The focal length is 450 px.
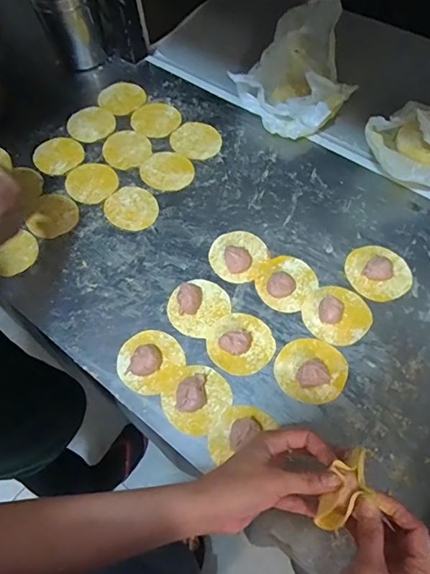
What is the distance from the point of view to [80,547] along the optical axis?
326mm

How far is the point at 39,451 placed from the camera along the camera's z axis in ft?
2.448

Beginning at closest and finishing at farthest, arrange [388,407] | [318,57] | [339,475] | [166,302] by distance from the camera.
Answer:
[339,475]
[388,407]
[166,302]
[318,57]

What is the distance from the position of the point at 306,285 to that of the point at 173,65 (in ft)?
1.658

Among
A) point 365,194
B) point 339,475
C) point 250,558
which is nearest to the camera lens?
point 339,475

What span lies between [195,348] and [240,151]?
12.99 inches

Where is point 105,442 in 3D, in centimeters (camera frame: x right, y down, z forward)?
(-30.7, 43.4, 125.2)

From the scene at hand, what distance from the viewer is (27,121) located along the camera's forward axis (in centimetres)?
82.8

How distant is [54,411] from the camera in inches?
27.94

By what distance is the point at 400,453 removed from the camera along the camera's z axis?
0.477 meters

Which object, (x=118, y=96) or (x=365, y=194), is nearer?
(x=365, y=194)

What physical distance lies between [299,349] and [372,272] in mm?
138

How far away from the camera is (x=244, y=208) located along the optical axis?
64.8 cm

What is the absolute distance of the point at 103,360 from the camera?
1.818 ft

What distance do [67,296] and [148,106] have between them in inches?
14.57

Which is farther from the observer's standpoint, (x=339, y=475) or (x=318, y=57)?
(x=318, y=57)

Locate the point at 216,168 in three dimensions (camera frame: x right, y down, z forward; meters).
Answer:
(0.003, -0.182, 0.686)

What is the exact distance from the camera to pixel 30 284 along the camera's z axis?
2.026 feet

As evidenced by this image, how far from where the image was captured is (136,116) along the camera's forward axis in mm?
748

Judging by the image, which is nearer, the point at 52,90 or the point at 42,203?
the point at 42,203

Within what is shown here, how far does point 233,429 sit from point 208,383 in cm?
6.2

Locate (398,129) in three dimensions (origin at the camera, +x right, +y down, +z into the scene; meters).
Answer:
(0.265, -0.227, 0.643)

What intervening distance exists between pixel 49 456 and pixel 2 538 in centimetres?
52.6
